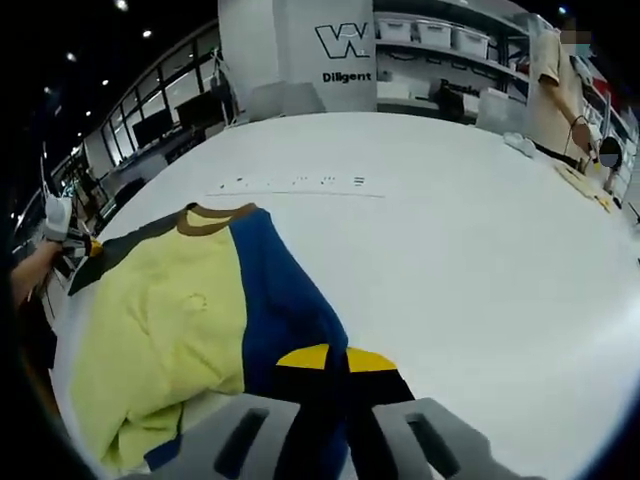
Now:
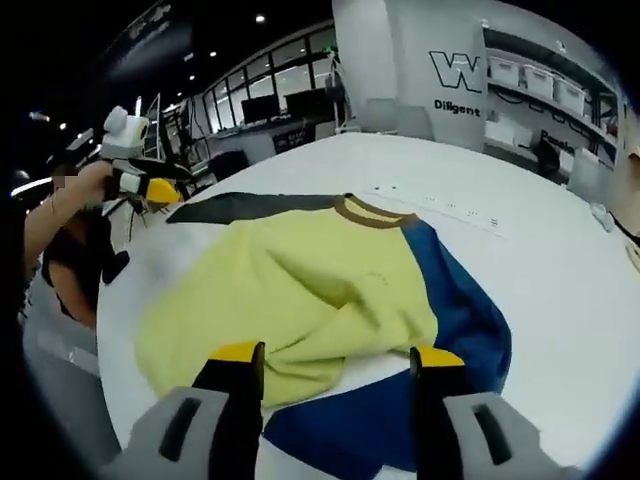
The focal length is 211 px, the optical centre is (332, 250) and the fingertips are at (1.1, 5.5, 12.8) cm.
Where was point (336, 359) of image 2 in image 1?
[174, 407]
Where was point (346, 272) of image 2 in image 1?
[171, 302]
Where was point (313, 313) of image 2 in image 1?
[152, 357]
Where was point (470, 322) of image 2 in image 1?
[290, 327]
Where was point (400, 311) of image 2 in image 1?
[214, 335]
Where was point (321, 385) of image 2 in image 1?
[170, 433]
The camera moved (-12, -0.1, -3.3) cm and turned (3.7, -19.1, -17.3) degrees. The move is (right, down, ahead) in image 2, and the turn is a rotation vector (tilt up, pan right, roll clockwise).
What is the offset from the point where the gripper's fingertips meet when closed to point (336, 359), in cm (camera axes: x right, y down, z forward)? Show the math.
Same point in image 1: (174, 407)
Lens distortion: too large to triangulate
Depth ≈ 15.6 cm
Right of the camera ≈ 0.3 cm
Down from the camera ≈ 9.0 cm
From the fingertips = (right, down, depth) - fingertips = (0.3, 9.0, 15.6) - (1.1, 5.5, 12.8) = (-0.8, 3.5, 2.8) cm
Would closing now pinch that exact spot? no
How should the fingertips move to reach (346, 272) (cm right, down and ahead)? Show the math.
Same point in image 1: (171, 302)
Lens distortion: too large to triangulate
Depth ≈ 22.1 cm
Right of the camera = (x - centre x) × depth / focal length = (346 - 332) × 22.1 / 211 = 1.5 cm
Down from the camera = (y - centre y) × depth / focal length = (272 - 250) × 22.1 / 211 = 2.3 cm
From the fingertips = (right, down, depth) - fingertips = (1.5, 2.3, 22.1) - (1.1, 5.5, 12.8) = (0.4, -3.2, 9.3) cm
Would closing now pinch that exact spot? no
